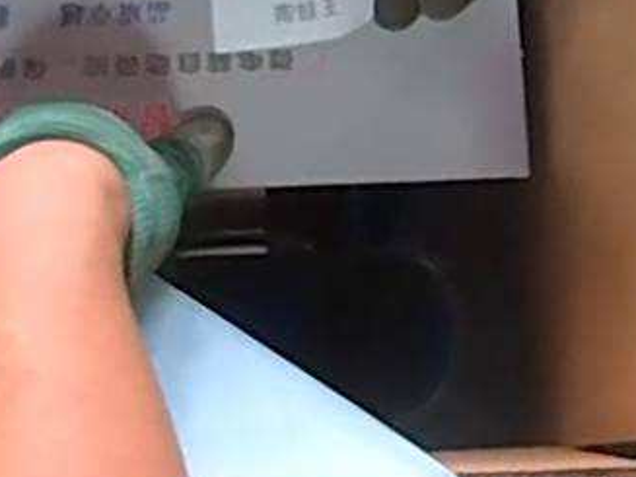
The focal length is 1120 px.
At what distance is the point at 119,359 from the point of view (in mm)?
288

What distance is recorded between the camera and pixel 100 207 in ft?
1.059

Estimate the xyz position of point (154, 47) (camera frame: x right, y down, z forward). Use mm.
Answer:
(-69, -80, 463)

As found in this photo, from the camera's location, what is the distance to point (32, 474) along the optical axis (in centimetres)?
25.3

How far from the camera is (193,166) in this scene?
434 millimetres

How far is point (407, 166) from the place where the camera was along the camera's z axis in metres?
0.488

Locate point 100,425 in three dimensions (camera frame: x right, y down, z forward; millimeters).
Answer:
(-52, 44, 270)

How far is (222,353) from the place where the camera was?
36.3 cm

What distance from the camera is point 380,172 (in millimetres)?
492

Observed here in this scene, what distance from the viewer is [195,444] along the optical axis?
326mm

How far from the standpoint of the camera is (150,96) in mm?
460

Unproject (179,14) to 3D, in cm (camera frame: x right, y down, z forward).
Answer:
(-5.9, -9.5, 46.6)
